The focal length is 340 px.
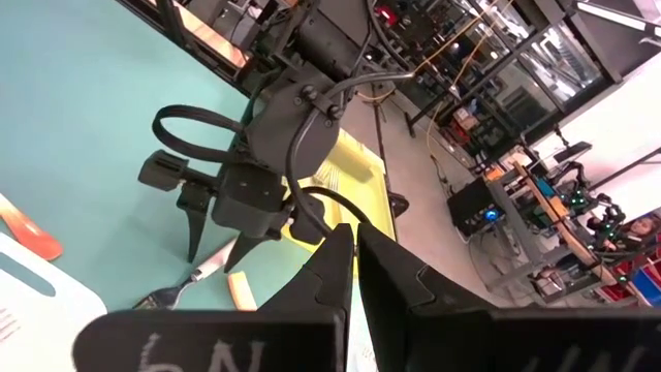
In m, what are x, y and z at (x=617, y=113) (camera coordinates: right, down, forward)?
(3.354, -0.826, 3.872)

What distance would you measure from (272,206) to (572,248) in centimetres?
331.8

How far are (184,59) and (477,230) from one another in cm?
360.4

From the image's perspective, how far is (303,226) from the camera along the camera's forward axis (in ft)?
1.101

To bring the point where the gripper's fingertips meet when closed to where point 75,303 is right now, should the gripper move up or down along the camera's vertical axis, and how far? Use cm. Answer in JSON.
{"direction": "down", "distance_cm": 7.5}

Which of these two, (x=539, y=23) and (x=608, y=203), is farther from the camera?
(x=539, y=23)

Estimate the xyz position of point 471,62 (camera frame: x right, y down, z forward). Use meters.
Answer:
(1.793, -1.533, 4.213)

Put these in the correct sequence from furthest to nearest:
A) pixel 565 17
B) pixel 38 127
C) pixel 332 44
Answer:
pixel 565 17
pixel 38 127
pixel 332 44

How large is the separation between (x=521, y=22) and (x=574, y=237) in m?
2.565

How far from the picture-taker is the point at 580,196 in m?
3.453

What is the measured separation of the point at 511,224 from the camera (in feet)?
10.987

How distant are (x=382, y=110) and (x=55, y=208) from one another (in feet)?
14.516

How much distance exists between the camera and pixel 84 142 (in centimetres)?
35.6

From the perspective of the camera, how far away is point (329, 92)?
0.241 meters

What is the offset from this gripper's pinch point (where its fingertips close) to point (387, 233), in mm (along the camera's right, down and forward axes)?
(87, 62, 450)

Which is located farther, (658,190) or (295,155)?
(658,190)

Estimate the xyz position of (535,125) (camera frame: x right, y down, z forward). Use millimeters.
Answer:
(2692, -765, 4352)

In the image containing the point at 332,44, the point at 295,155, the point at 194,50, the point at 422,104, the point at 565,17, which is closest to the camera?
the point at 295,155

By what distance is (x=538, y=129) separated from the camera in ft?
14.198

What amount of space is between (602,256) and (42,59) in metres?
3.852

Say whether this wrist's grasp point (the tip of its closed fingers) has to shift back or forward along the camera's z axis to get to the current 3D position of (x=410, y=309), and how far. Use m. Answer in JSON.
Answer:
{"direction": "back", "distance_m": 0.047}

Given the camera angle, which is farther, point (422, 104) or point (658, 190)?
point (422, 104)

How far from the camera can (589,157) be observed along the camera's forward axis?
3.952 metres

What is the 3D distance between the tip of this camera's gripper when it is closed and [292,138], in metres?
0.141

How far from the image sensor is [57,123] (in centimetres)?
34.9

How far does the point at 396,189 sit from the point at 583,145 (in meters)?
2.409

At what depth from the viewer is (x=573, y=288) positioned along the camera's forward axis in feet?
10.385
